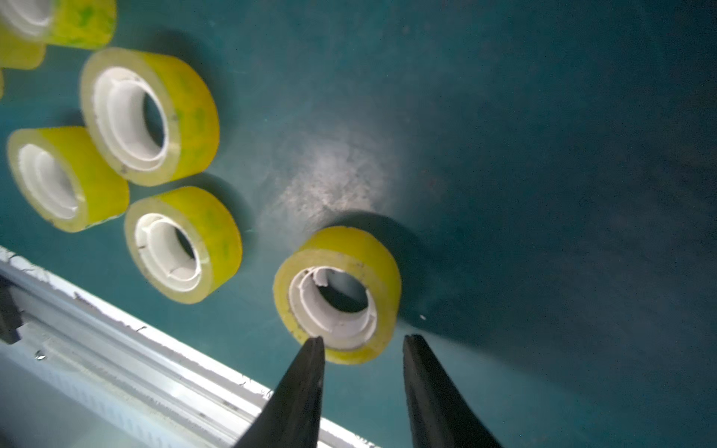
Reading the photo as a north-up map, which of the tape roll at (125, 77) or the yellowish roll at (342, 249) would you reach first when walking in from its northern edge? the tape roll
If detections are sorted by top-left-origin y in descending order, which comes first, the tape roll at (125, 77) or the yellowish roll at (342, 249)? the yellowish roll
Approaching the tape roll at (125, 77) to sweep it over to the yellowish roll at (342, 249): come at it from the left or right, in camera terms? left
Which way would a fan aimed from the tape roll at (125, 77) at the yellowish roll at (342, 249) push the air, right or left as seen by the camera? right
